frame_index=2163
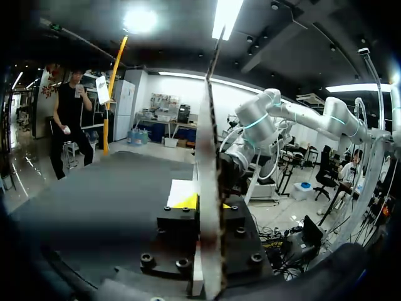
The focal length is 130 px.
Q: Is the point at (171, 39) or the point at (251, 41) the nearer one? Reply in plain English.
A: The point at (251, 41) sits closer.
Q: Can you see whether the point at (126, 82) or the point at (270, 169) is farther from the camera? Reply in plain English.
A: The point at (126, 82) is further.
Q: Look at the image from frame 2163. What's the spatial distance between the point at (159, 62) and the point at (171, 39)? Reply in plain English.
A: Roughly 1.46 m in a straight line.
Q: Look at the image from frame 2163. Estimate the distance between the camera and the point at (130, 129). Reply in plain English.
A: 4.01 m from the camera.
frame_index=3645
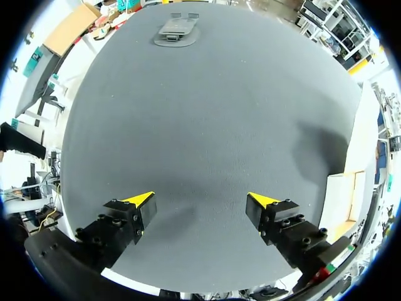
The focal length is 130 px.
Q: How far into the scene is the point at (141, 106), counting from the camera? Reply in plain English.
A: It's roughly 0.16 m from the lens.
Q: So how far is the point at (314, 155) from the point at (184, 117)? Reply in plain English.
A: Just about 0.22 m.
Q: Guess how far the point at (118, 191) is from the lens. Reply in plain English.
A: About 0.14 m from the camera.
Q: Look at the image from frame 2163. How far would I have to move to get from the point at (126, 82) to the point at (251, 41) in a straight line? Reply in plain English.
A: They're about 3.69 m apart.
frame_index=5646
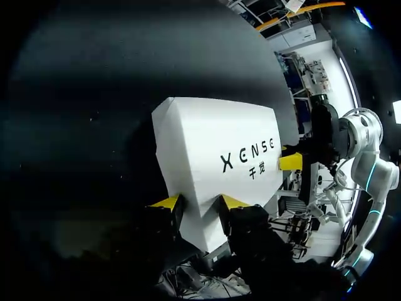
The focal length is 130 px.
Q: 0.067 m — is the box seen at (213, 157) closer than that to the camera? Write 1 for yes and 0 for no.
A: 0
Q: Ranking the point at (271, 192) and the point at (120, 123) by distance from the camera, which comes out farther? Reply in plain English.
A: The point at (271, 192) is further away.
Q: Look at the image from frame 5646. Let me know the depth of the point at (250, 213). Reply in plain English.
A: Its depth is about 0.07 m.
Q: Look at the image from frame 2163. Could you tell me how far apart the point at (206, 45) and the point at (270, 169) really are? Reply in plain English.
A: Close to 3.61 m.
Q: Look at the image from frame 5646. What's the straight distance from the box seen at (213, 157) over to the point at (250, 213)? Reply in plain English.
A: About 0.05 m, straight-line.
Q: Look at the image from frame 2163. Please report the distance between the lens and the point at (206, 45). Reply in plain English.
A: Its depth is about 3.00 m.
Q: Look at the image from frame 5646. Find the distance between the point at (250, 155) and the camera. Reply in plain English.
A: That's 0.14 m.
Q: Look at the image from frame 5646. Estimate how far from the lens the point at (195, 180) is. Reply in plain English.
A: The point at (195, 180) sits about 0.10 m away.
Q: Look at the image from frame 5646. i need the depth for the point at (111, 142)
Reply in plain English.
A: 0.09 m, roughly.
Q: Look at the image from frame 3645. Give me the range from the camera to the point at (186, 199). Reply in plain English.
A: The depth is 0.15 m.
